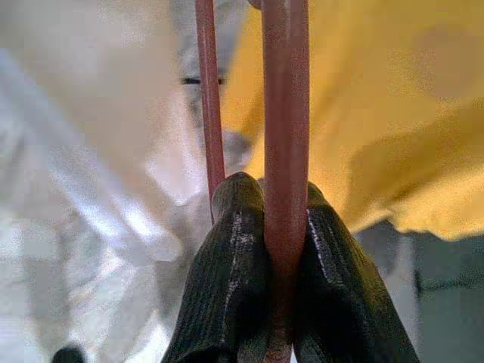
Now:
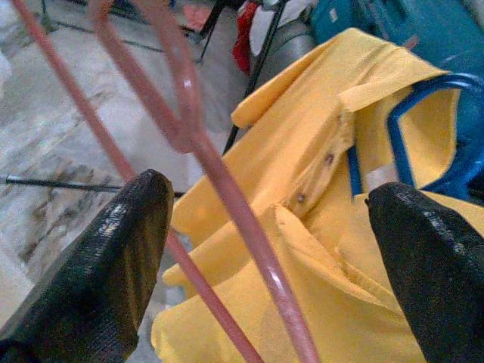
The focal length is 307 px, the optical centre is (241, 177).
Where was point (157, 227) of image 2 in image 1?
on the gripper
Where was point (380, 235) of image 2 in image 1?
on the gripper
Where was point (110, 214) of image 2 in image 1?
on the gripper
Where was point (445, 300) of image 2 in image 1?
on the gripper
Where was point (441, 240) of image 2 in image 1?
on the gripper
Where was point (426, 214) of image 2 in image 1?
on the gripper
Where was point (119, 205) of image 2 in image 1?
on the gripper
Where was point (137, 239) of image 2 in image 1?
on the gripper
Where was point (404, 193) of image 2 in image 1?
on the gripper
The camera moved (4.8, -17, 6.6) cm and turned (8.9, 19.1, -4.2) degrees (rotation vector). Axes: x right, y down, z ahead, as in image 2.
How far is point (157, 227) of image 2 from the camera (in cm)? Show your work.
Same point in image 1: it moves with the camera, so can't triangulate
Depth by eye ≈ 8.3 cm
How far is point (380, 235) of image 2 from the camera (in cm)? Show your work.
Same point in image 1: it moves with the camera, so can't triangulate
Depth by eye ≈ 9.5 cm
